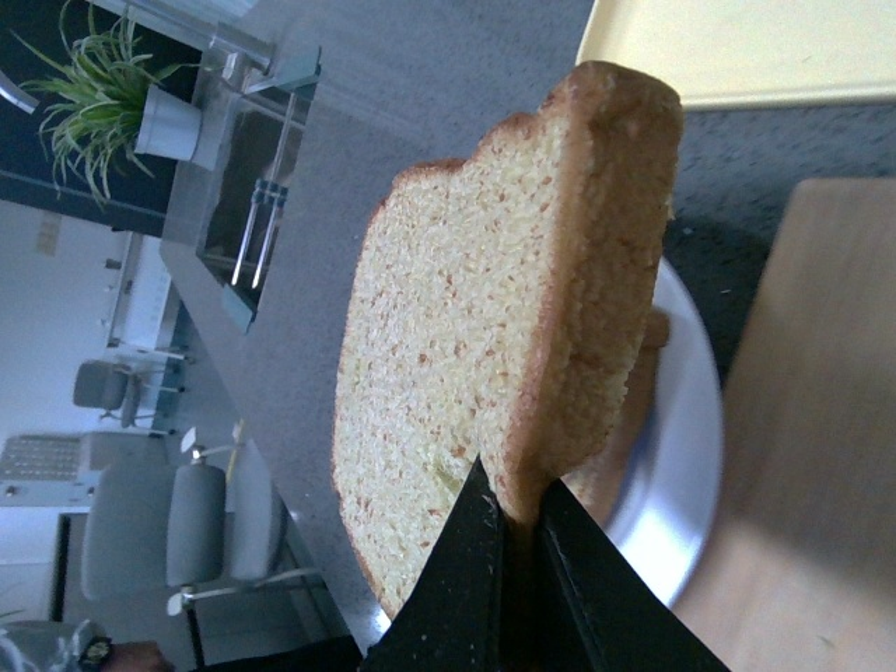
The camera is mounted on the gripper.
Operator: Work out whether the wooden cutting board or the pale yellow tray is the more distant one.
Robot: It would be the pale yellow tray.
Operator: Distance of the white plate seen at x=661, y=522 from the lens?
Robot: 186 mm.
